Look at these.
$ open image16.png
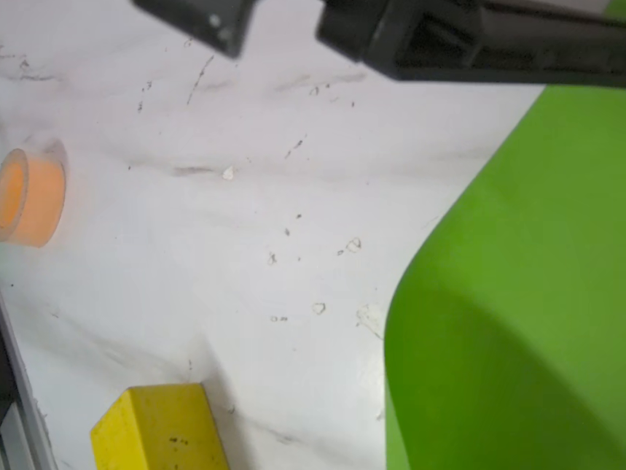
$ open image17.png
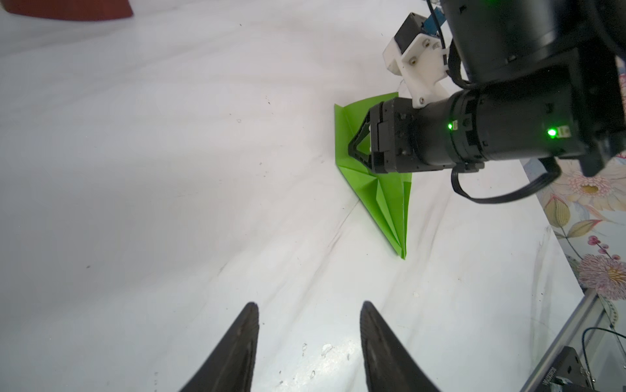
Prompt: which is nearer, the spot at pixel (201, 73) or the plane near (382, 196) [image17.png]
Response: the spot at pixel (201, 73)

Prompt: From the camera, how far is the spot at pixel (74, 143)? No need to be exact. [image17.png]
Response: 18 cm

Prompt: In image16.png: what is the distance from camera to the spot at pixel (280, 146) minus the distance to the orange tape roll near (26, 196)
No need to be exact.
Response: -11 cm

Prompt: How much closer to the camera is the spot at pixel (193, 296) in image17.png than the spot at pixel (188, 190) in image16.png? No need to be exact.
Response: 5 cm

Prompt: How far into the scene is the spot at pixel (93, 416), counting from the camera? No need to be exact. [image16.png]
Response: 25 cm

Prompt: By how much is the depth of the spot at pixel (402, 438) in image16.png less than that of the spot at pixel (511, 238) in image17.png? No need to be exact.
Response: 27 cm

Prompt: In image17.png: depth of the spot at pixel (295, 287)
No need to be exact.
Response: 22 cm

